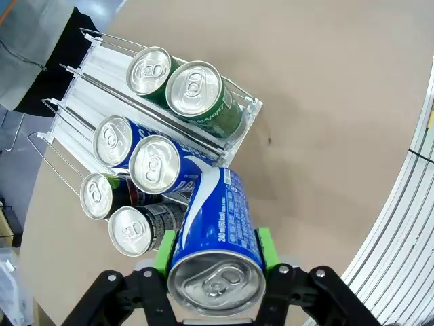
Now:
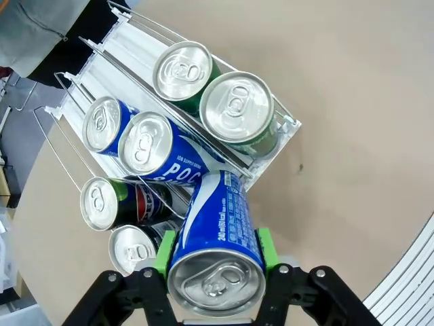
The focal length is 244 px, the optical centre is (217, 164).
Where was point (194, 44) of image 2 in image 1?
[156, 48]
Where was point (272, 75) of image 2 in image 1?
[231, 67]
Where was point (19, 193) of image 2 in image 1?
[21, 231]
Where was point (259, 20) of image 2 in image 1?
[214, 23]
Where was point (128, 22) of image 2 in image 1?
[101, 44]
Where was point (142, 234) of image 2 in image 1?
[136, 212]
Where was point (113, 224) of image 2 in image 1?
[110, 211]
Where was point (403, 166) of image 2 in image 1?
[365, 122]
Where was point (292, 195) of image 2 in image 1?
[266, 166]
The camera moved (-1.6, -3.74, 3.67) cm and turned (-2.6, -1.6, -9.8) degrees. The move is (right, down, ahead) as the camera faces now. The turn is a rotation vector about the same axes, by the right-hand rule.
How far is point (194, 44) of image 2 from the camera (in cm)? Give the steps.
Match in image 1: (156, 48)
Lens distortion: too large to triangulate
Estimated depth: about 17.9 cm
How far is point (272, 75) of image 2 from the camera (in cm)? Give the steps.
Match in image 1: (231, 67)
Lens distortion: too large to triangulate
Estimated depth: about 30.4 cm
